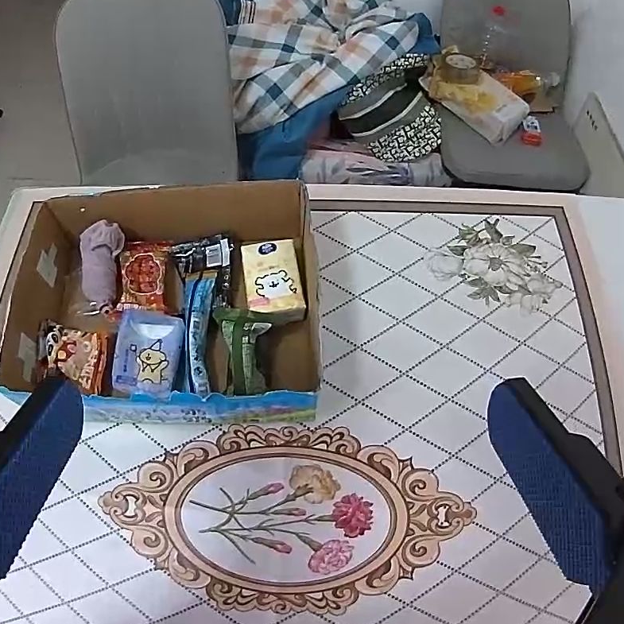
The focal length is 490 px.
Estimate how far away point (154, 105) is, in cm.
100.1
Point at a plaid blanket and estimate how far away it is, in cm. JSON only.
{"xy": [295, 34], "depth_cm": 110.7}
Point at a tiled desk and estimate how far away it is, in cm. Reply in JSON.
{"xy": [446, 337], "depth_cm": 55.2}
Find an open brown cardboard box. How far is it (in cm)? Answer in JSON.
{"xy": [33, 273], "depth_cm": 52.5}
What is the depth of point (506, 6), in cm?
106.1
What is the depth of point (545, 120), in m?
1.156
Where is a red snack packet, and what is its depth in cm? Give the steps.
Location: (143, 277)
Opposite edges: (118, 276), (166, 277)
Apparent size = √((166 − 118)² + (277 − 276)²) = 48 px
True size ≈ 5.9 cm
Distance from the camera = focal length × true size / apparent size = 490 × 5.9 / 48 = 60.2 cm
